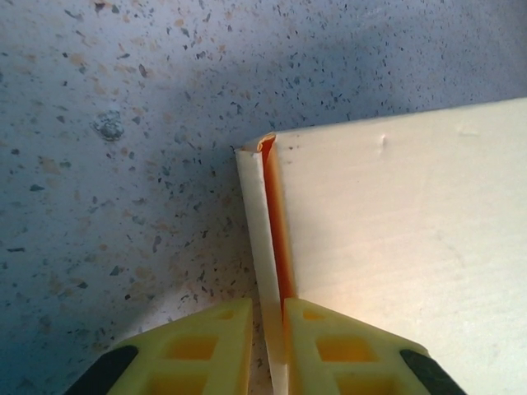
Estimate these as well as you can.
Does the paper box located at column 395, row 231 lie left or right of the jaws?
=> right
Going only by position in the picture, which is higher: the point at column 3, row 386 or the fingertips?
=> the fingertips
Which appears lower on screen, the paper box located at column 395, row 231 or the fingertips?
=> the fingertips
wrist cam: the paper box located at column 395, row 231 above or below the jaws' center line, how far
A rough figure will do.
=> up 2 centimeters
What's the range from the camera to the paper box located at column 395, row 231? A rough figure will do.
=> 10 centimeters
